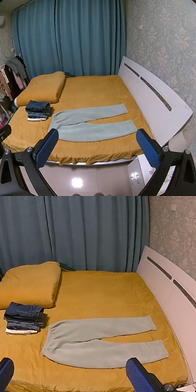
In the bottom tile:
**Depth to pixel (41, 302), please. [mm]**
I'd estimate 1300 mm.

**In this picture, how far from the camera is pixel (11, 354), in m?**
Depth: 0.735 m.

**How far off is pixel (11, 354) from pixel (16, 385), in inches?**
Close to 9.1 in.

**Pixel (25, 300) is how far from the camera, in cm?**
It's 126.1 cm away.

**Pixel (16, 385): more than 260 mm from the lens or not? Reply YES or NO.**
YES

